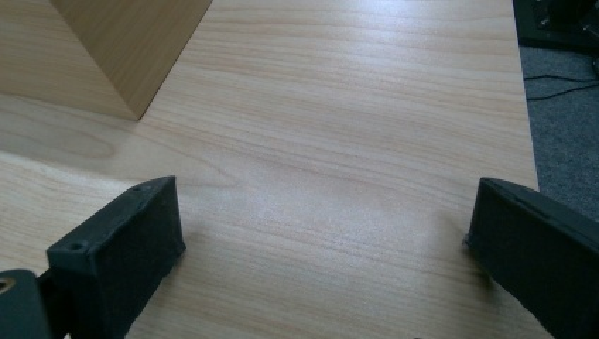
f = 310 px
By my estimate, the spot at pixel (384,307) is 89mm from the camera.
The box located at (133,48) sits 112mm from the camera.
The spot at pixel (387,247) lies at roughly 97mm from the camera.
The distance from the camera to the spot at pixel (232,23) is 148mm.
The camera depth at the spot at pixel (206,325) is 86mm.
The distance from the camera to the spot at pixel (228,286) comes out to 91mm.
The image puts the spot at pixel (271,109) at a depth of 123mm.
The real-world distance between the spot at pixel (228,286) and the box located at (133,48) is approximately 91mm.
